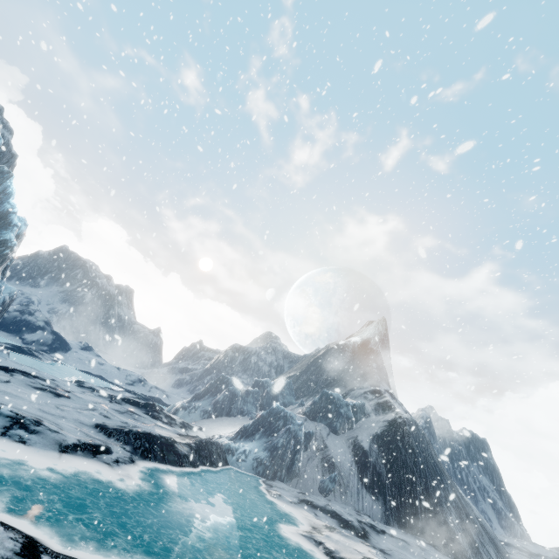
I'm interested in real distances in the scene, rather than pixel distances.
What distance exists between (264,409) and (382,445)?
18.1 m

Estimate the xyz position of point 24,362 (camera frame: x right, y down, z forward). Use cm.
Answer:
(-2889, 933, 3161)

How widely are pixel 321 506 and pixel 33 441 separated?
1770cm

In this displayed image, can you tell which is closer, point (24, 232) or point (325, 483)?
point (325, 483)

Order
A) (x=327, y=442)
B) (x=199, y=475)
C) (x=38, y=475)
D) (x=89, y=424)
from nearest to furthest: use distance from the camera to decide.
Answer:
(x=38, y=475) < (x=89, y=424) < (x=199, y=475) < (x=327, y=442)

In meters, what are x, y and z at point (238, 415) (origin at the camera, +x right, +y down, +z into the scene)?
(-5.70, 18.66, 38.41)

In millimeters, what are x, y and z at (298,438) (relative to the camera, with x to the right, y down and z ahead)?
(1855, 15660, 27609)

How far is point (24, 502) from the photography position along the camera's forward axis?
23.9ft

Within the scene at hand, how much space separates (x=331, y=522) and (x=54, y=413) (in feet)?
56.1

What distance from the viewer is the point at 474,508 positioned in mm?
33969

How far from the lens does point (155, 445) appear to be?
15617 mm

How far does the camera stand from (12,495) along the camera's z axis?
7.31 m

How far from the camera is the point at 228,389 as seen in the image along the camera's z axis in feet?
131

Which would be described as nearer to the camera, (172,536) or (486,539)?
(172,536)

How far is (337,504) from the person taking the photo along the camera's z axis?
2284 cm

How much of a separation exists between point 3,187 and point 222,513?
33250 mm

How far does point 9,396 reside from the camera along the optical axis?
559 inches

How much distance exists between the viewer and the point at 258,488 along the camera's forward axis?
1920cm

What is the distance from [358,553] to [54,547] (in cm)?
1305

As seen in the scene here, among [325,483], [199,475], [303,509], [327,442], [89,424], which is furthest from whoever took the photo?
[327,442]

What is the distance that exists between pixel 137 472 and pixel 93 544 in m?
6.03

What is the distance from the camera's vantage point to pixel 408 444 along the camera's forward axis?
30578 mm

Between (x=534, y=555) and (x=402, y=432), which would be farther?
(x=534, y=555)
